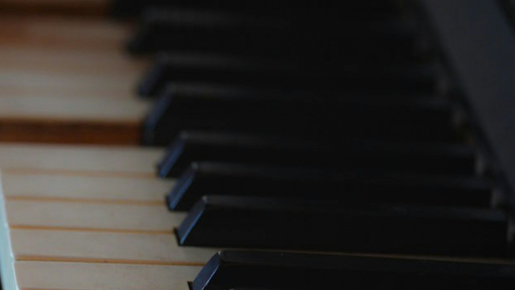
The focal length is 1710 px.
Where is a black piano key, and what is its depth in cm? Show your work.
Position in the image: (326, 187)
Edges: (177, 182), (494, 191)
Apparent span = √((494 − 177)² + (191 − 182)²) = 317 px
Physical span ≈ 9.3 cm
Depth = focal length × physical span / apparent span = 1710 × 9.3 / 317 = 50.2 cm
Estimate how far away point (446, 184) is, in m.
0.506
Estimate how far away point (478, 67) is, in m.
0.515
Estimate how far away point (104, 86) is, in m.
0.548
